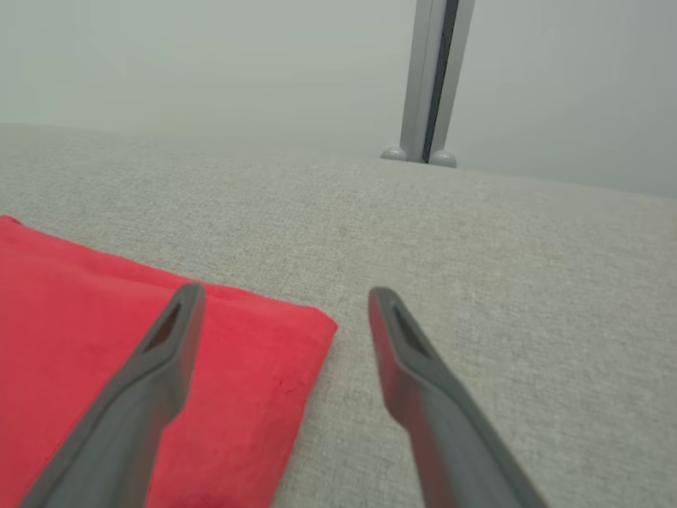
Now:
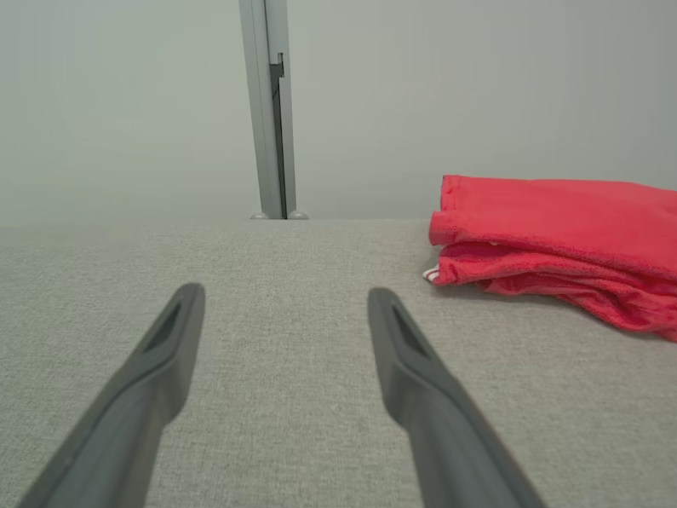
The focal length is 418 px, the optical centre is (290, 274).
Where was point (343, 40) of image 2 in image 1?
out of view
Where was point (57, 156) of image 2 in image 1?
[175, 54]
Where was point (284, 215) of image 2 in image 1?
[426, 154]
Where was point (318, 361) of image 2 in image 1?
[568, 446]
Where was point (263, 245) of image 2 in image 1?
[441, 209]
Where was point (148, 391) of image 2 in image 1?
on the gripper
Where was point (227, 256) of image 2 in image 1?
[392, 220]
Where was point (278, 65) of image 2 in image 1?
out of view
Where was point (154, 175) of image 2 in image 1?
[279, 88]
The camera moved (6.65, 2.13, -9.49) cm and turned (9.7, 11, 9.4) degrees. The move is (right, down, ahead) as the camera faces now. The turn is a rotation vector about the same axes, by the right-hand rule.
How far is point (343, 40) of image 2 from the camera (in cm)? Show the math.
Match in image 1: out of view, so can't triangulate
Estimated depth ≈ 60.7 cm
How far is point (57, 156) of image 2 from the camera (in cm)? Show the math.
Match in image 1: (175, 54)
Lens distortion: small
Without the rotation = (175, 54) rotated by (-9.7, -11, -9.4) degrees = (64, 152)
Parallax in x = 64 - 57 = 7 px, too small to triangulate
Estimated depth ≈ 76.2 cm
